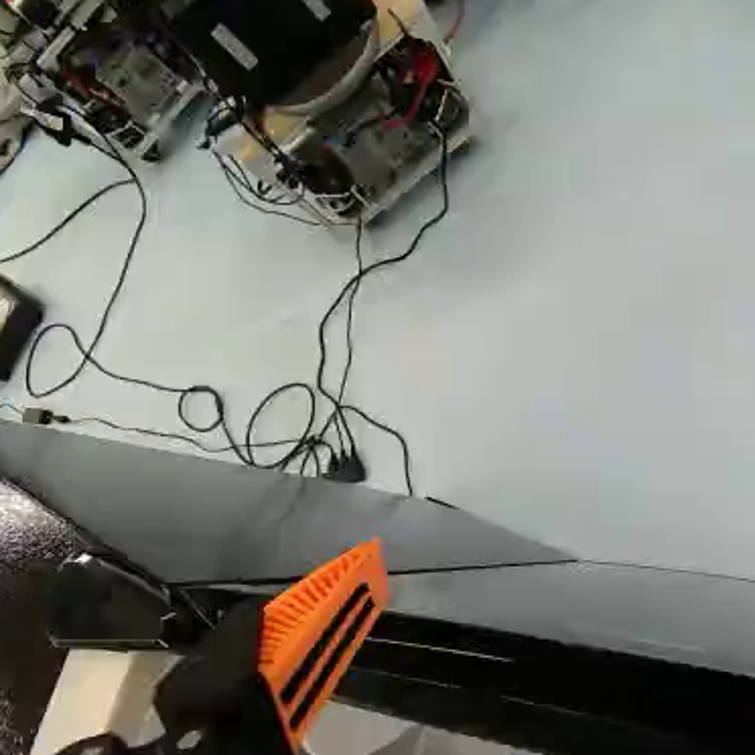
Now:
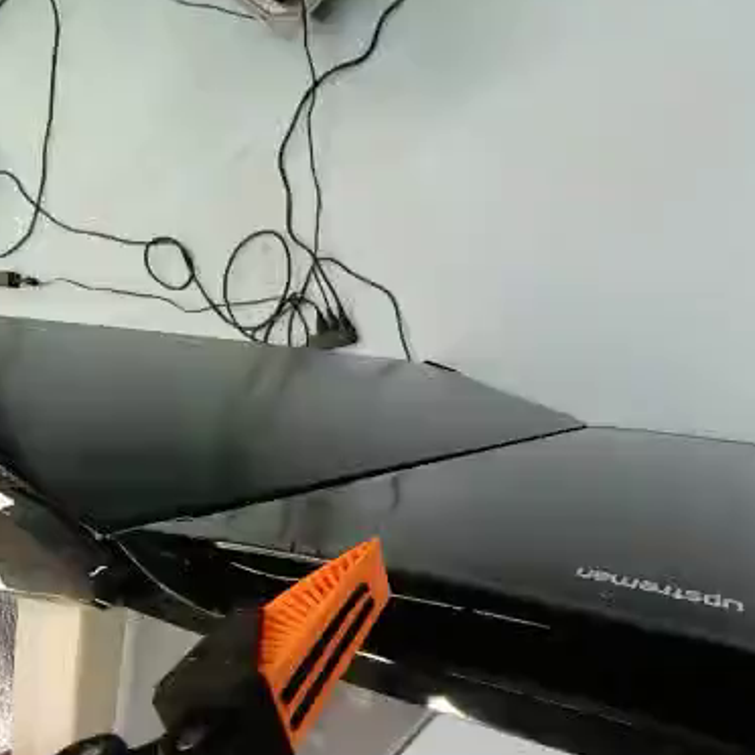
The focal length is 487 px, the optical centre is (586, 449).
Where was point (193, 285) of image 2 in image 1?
[219, 427]
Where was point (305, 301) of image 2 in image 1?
[322, 443]
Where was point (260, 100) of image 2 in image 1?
[312, 283]
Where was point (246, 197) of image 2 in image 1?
[283, 356]
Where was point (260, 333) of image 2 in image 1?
[274, 470]
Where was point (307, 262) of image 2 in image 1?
[330, 410]
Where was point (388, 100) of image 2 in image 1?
[420, 287]
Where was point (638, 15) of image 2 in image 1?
[623, 235]
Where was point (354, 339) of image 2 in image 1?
[362, 478]
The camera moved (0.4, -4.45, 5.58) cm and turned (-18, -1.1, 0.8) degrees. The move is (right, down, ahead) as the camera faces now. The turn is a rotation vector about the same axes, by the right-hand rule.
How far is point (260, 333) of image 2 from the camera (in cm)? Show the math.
Same point in image 1: (274, 470)
Lens distortion: small
With the camera's turn undone = (274, 470) rotated by (18, 1.1, -0.8) degrees = (276, 319)
Parallax in x = 276 − 260 = 16 px
Pixels from centre = 276 − 586 = -310 px
Depth = (focal length × move right − pixels from centre × move ahead) ÷ parallax = (487 × 0.4 − (-310) × 5.58) ÷ 16 = (194.8 − (-1729.8)) ÷ 16 = 1924.6 ÷ 16 = 120.3 cm
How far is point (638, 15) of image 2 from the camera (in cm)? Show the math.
Same point in image 1: (623, 235)
Lens distortion: small
With the camera's turn undone = (623, 235) rotated by (18, 1.1, -0.8) degrees = (637, 13)
Parallax in y = 13 − 15 = -2 px, too small to triangulate
Depth by eye ≈ 87.2 cm
